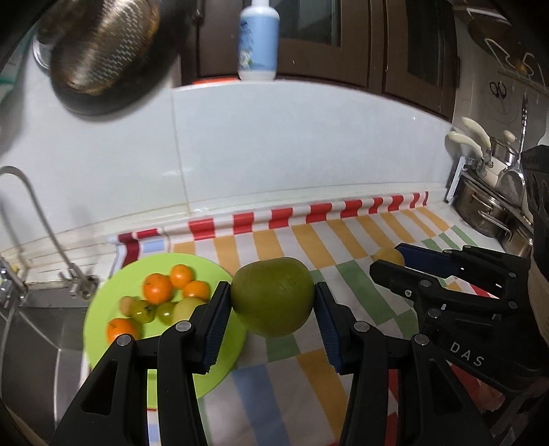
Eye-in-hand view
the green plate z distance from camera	242 mm
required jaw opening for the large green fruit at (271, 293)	43 mm
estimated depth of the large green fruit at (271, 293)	94 mm
